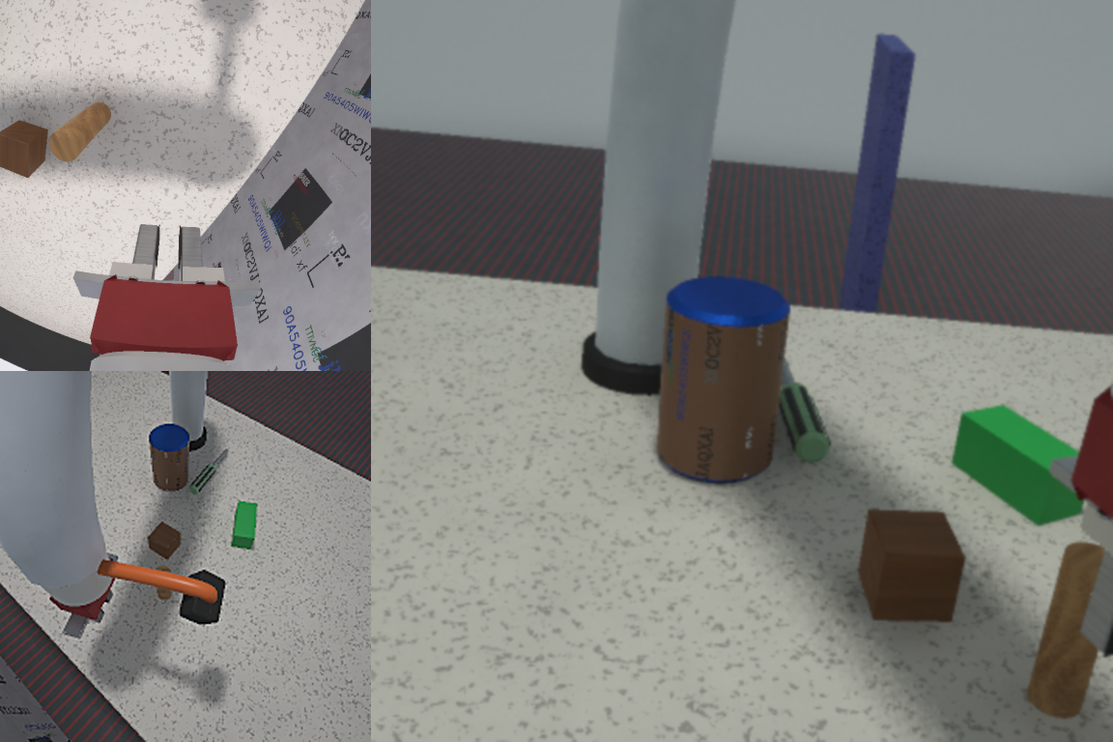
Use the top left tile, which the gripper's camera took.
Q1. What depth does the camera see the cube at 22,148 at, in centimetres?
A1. 18.5 centimetres

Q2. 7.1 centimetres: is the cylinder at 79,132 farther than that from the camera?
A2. yes

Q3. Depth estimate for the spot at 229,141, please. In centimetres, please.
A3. 22.9 centimetres

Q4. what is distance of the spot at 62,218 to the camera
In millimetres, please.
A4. 287 millimetres

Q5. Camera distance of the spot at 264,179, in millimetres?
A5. 707 millimetres

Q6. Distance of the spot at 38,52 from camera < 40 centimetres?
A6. yes

